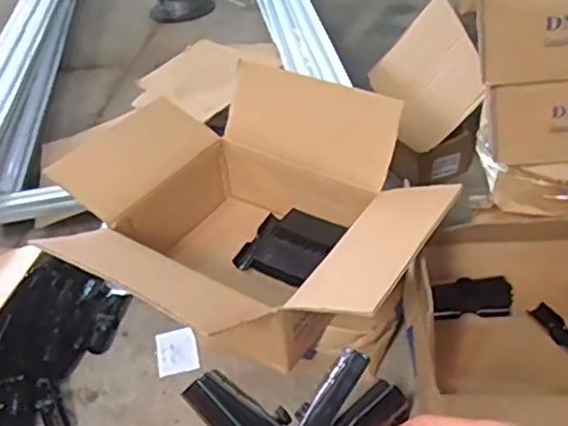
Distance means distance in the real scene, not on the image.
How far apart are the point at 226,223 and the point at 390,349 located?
1.146ft

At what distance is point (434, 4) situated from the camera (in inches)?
53.06

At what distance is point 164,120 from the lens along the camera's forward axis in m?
1.080

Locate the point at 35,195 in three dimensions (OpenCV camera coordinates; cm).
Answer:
(-49.3, -3.5, 130.0)

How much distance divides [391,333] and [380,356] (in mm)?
40

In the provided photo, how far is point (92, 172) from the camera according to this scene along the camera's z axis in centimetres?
98.0

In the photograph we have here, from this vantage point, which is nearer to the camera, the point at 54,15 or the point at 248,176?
the point at 248,176

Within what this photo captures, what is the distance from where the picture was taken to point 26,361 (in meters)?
1.043

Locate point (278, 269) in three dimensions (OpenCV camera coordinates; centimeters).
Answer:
(-0.9, 8.9, 101.3)

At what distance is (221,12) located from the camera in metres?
2.243

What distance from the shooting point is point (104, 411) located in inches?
39.94

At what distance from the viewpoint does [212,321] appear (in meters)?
0.728

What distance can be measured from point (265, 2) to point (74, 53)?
0.697 m

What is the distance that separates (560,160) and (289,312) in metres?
0.456

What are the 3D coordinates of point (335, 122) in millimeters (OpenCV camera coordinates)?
(78, -135, 974)

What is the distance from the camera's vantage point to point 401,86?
147.6 cm

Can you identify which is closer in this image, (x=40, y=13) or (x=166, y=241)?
(x=166, y=241)

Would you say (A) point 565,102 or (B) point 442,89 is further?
(B) point 442,89

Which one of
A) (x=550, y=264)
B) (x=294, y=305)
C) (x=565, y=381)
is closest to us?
(x=294, y=305)

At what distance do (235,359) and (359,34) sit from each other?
1.272 m

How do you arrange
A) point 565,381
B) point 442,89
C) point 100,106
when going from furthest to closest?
1. point 100,106
2. point 442,89
3. point 565,381

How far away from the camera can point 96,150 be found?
997 mm

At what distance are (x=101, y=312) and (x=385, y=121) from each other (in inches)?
23.60
